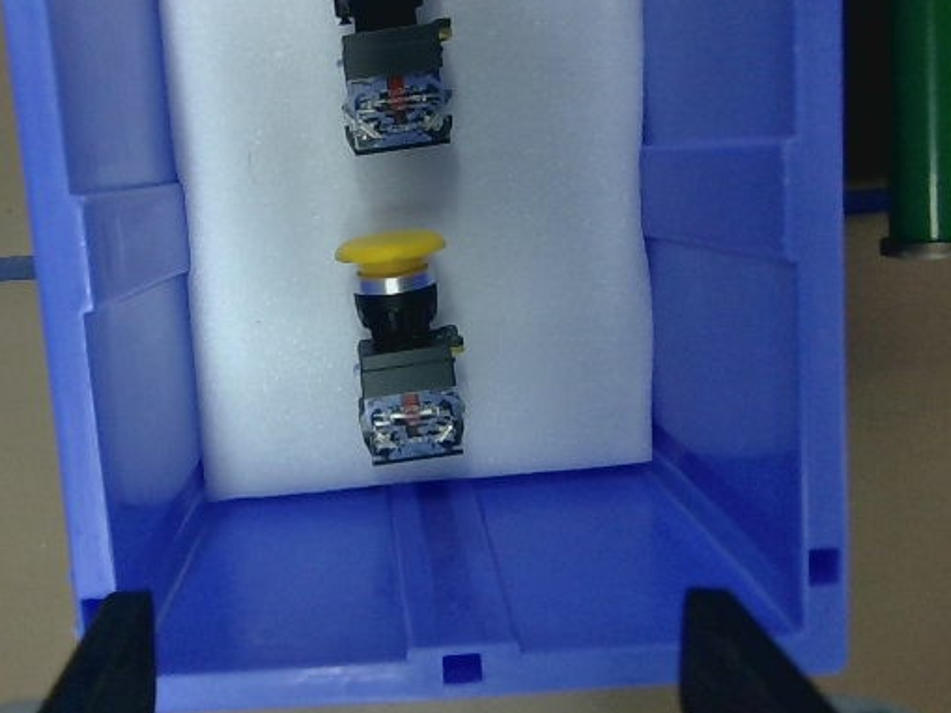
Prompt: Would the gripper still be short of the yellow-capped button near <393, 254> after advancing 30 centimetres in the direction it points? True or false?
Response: false

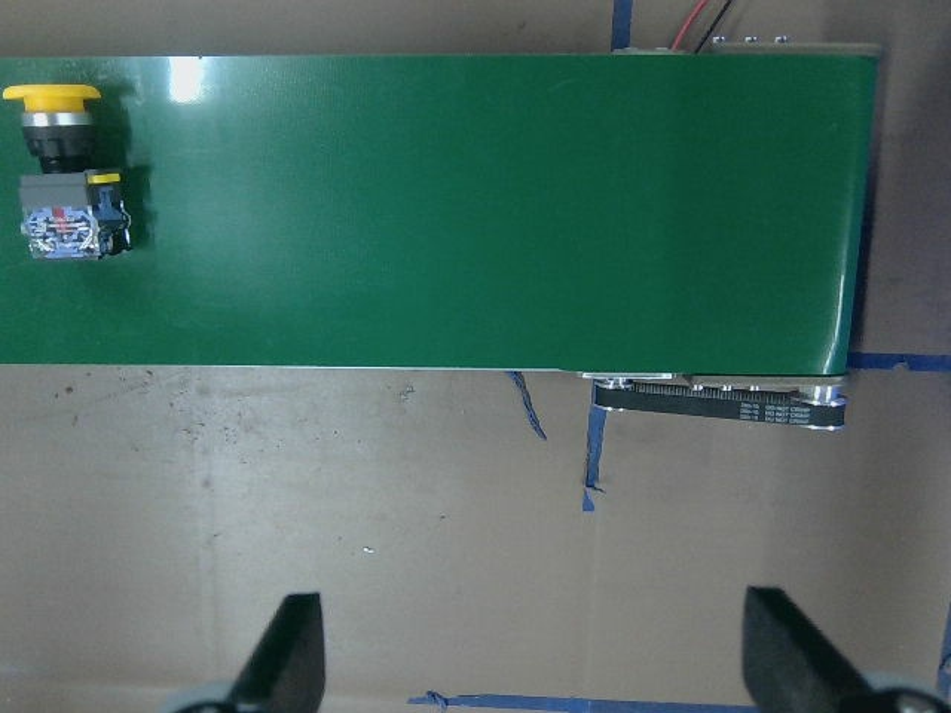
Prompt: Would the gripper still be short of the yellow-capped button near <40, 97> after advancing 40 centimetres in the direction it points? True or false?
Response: false

